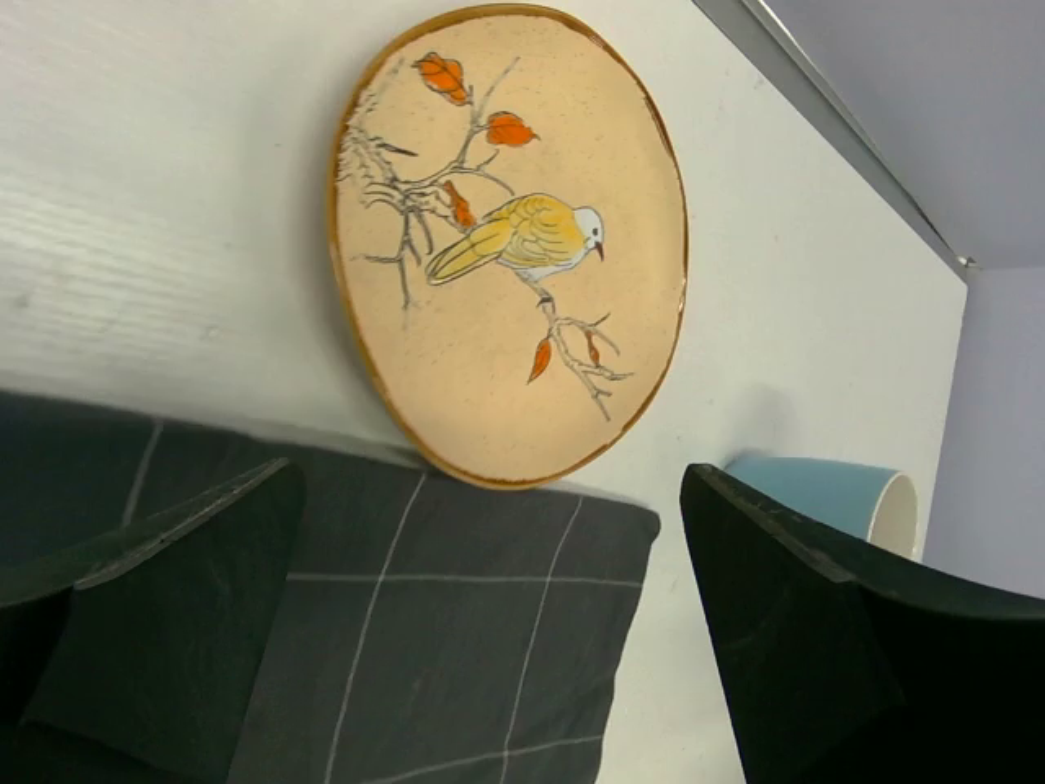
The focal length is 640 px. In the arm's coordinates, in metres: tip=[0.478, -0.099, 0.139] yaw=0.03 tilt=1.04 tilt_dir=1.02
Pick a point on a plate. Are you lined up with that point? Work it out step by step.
Plate: at (506, 203)
Where the gripper would land if it went straight down: (294, 430)
Offset right in the image: about 0.090 m
Offset up in the image: about 0.091 m
Image right, in the arm's axes = (cos(yaw), sin(yaw)) = (cos(0.03), sin(0.03)) = (1.000, 0.030)
Image up, in the arm's axes = (-sin(yaw), cos(yaw)) = (-0.030, 1.000)
Move = offset right * image right + offset up * image up = 0.090 * (1.000, 0.030) + 0.091 * (-0.030, 1.000) = (0.087, 0.094) m
Goal = tip + move = (0.478, -0.099) + (0.087, 0.094) = (0.565, -0.005) m
Length of the move = sqrt(0.087^2 + 0.094^2) = 0.128 m
Lined up (within 0.02 m)? 0.128 >= 0.02, so no
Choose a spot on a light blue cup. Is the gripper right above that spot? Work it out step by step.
Light blue cup: at (869, 502)
Where the gripper would land if it went straight down: (294, 430)
Offset right in the image: about 0.274 m
Offset up in the image: about -0.052 m
Image right, in the arm's axes = (cos(yaw), sin(yaw)) = (cos(0.03), sin(0.03)) = (1.000, 0.030)
Image up, in the arm's axes = (-sin(yaw), cos(yaw)) = (-0.030, 1.000)
Move = offset right * image right + offset up * image up = 0.274 * (1.000, 0.030) + (-0.052) * (-0.030, 1.000) = (0.276, -0.044) m
Goal = tip + move = (0.478, -0.099) + (0.276, -0.044) = (0.754, -0.143) m
Length of the move = sqrt(0.276^2 + (-0.044)^2) = 0.279 m
Lined up (within 0.02 m)? 0.279 >= 0.02, so no
